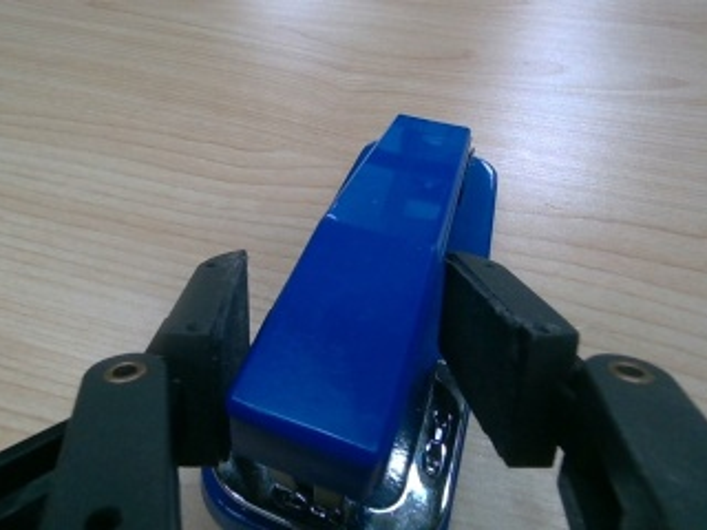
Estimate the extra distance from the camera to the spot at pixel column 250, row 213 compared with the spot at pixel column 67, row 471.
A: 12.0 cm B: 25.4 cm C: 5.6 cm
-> A
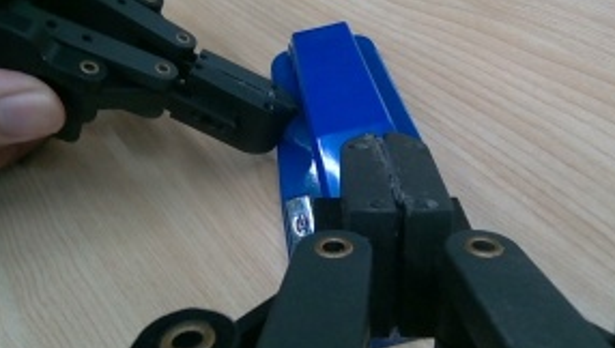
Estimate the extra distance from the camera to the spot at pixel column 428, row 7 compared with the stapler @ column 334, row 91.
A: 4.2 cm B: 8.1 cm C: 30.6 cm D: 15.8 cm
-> B
